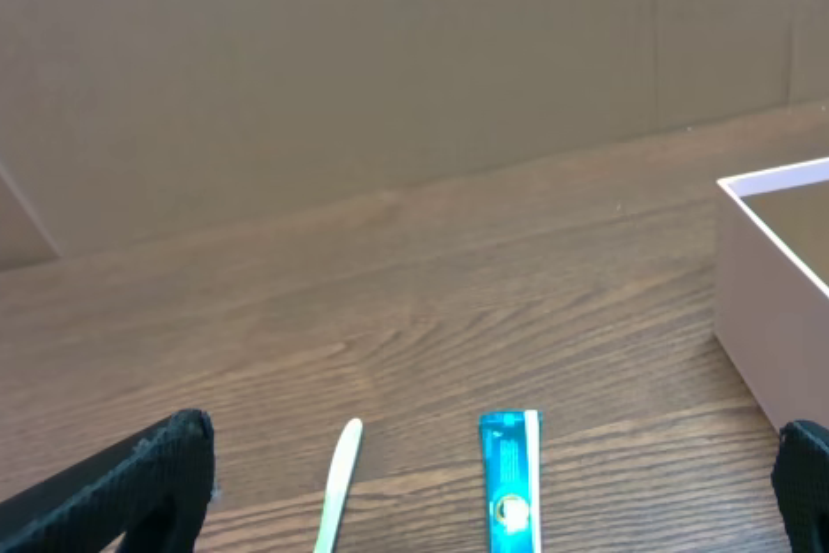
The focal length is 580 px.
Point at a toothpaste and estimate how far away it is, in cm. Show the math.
Position in the image: (509, 484)
Edges: (485, 481), (538, 481)
Apparent size = 538 - 485 = 53 px
Real size ≈ 2.5 cm
Depth = focal length × real size / apparent size = 580 × 2.5 / 53 = 27.4 cm
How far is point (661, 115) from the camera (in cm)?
60.6
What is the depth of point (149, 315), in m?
0.480
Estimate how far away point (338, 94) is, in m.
0.551
